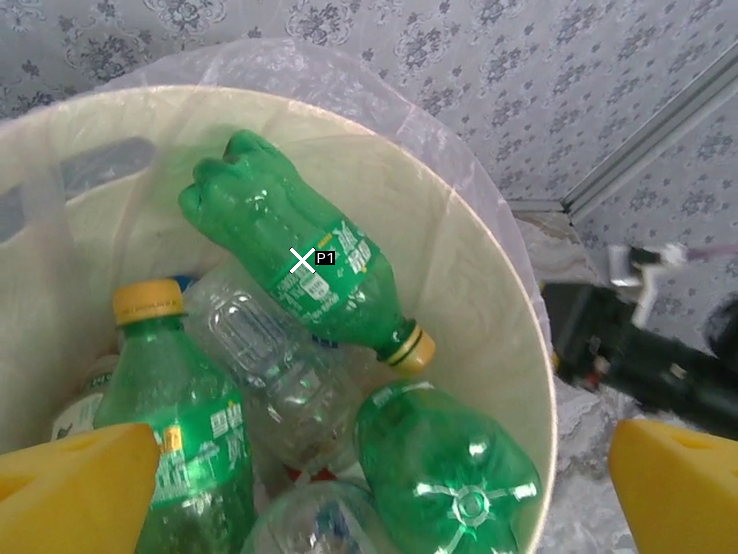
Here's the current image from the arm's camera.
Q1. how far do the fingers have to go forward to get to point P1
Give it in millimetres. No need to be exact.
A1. 139

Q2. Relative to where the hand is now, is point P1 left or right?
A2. left

